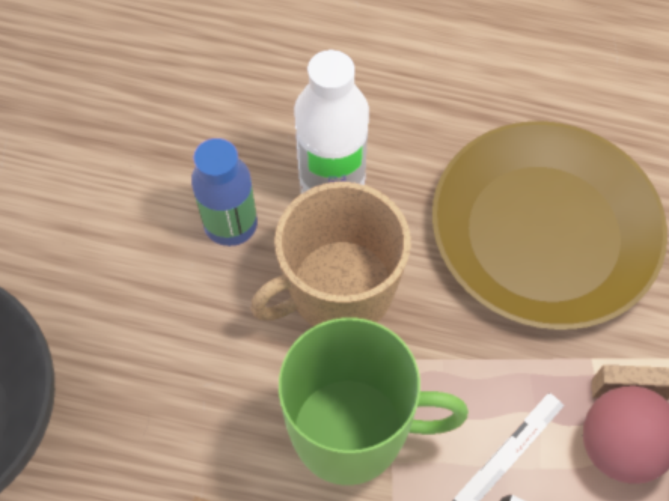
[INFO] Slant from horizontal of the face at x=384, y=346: 89 degrees
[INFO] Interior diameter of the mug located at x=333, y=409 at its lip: 0.083m
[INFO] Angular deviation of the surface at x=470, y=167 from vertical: 54 degrees
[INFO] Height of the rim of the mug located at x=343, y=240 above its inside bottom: 0.072m
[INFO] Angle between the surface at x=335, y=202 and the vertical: 5 degrees
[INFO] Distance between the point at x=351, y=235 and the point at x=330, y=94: 0.134m
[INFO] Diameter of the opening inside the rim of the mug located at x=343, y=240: 0.085m
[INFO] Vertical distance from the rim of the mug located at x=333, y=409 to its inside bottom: 0.106m
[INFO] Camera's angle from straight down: 27 degrees
